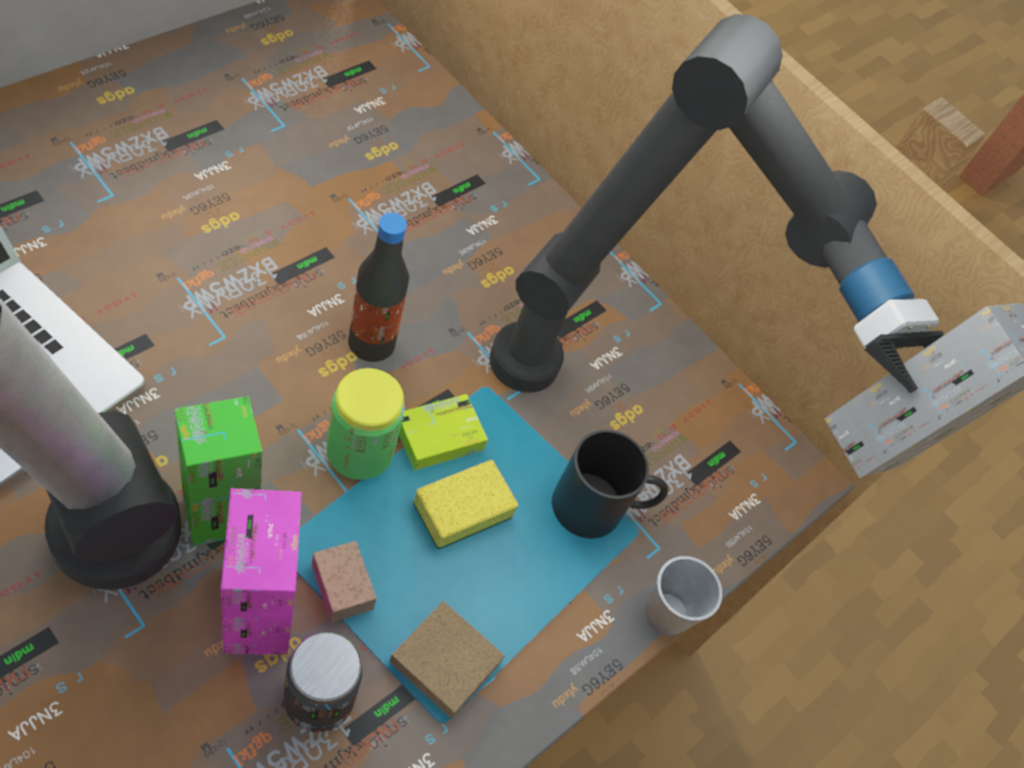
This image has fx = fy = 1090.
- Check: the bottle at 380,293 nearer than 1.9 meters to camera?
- yes
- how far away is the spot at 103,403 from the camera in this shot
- 1.24 meters
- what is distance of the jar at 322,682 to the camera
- 1.03 meters
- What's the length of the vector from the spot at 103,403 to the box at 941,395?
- 0.90 meters
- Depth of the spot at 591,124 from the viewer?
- 1.54 meters
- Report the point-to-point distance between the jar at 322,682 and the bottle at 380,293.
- 0.44 meters
